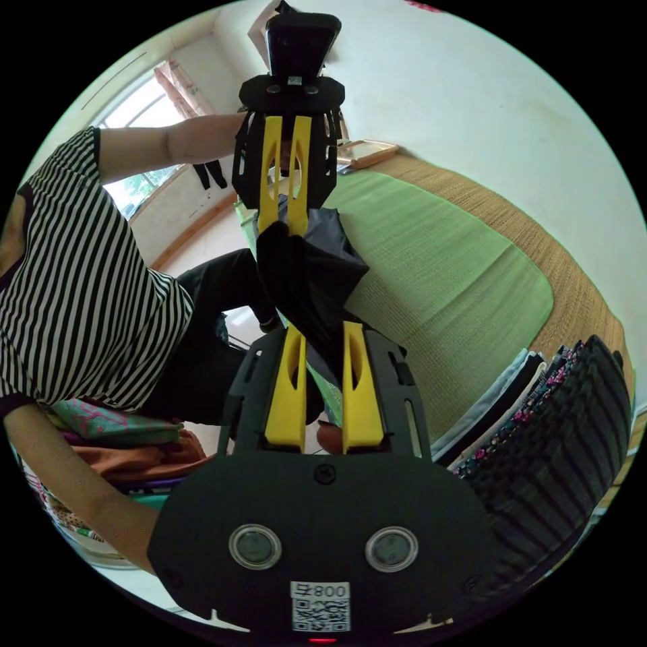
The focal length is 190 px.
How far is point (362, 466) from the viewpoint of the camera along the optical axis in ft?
0.15

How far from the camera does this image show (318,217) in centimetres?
59.8

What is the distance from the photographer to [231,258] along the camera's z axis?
0.58 metres

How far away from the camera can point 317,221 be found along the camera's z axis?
59.3 cm

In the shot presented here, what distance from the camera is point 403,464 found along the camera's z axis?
4.6 cm

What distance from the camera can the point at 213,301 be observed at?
0.52 metres

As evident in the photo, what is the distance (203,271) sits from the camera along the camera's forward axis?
51.9 centimetres

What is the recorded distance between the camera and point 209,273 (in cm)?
52.2
